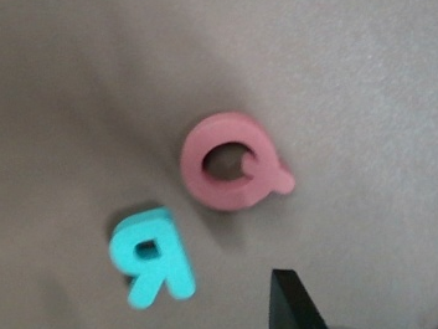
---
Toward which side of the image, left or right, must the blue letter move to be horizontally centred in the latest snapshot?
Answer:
right
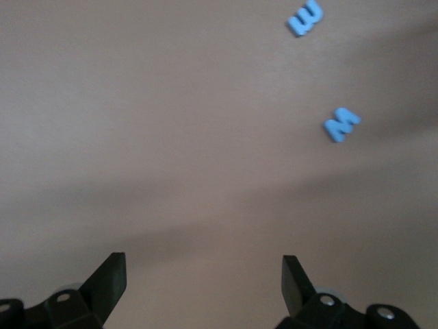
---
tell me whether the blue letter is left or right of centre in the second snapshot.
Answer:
right
